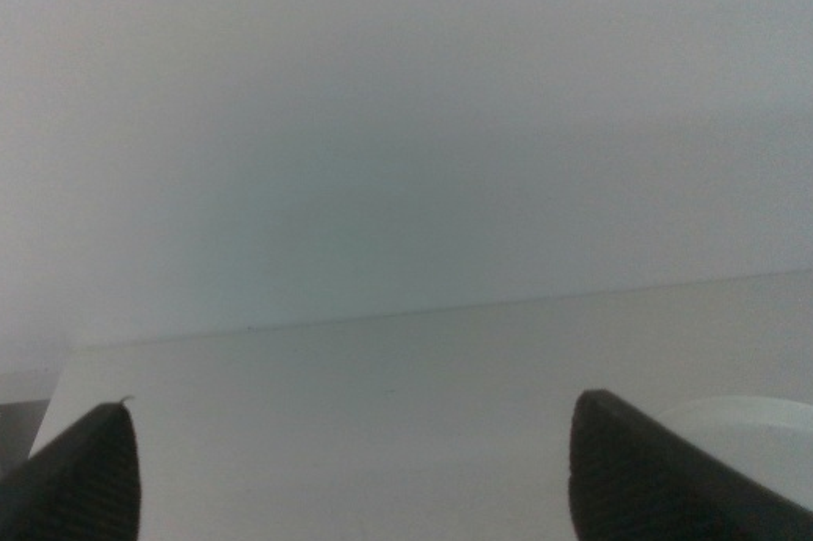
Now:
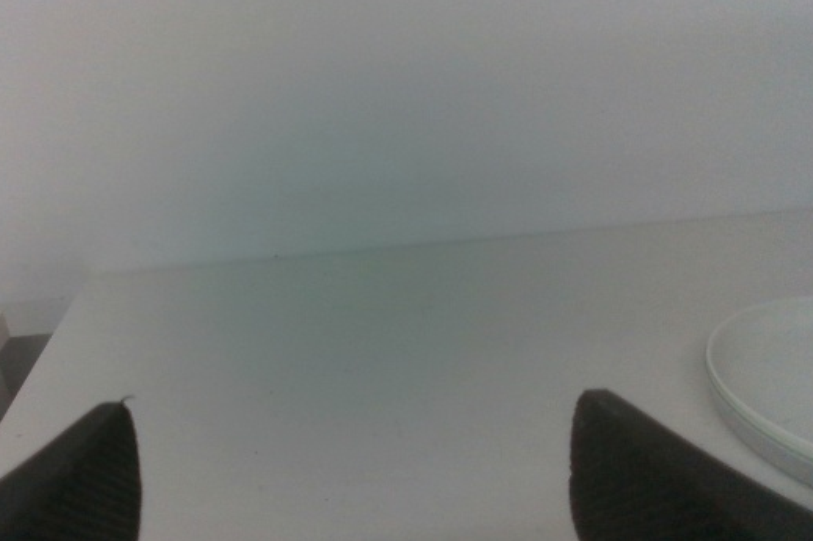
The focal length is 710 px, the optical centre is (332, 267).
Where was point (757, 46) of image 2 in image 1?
[691, 137]
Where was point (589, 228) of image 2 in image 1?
[540, 295]
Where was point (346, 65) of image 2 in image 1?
[314, 159]
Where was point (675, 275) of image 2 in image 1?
[614, 352]
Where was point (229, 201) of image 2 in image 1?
[206, 279]
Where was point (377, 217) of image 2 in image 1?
[345, 289]
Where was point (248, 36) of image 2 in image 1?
[222, 136]
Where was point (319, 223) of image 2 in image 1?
[291, 296]
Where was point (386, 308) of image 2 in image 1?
[354, 389]
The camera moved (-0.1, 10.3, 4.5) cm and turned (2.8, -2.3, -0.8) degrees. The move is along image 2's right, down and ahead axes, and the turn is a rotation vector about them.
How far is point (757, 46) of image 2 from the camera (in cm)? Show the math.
In image 1: (691, 137)
Lens distortion: small
With the camera's turn undone = (691, 137) rotated by (-2.8, 2.3, 0.8) degrees = (726, 175)
Parallax in y = 175 - 46 = 129 px
Pixels from centre = 175 - 267 = -92 px
Depth = (focal length * move down - pixels from centre * move ahead) / parallax = (710 * 10.3 - (-92) * 4.5) / 129 = (7313 - (-414)) / 129 = 7727 / 129 = 59.9 cm
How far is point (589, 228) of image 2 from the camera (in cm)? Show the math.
In image 1: (540, 295)
Lens distortion: small
With the camera's turn undone = (540, 295) rotated by (-2.8, 2.3, 0.8) degrees = (571, 334)
Parallax in y = 334 - 228 = 106 px
Pixels from centre = 334 - 267 = 67 px
Depth = (focal length * move down - pixels from centre * move ahead) / parallax = (710 * 10.3 - 67 * 4.5) / 106 = (7313 - 301.5) / 106 = 7011.5 / 106 = 66.1 cm
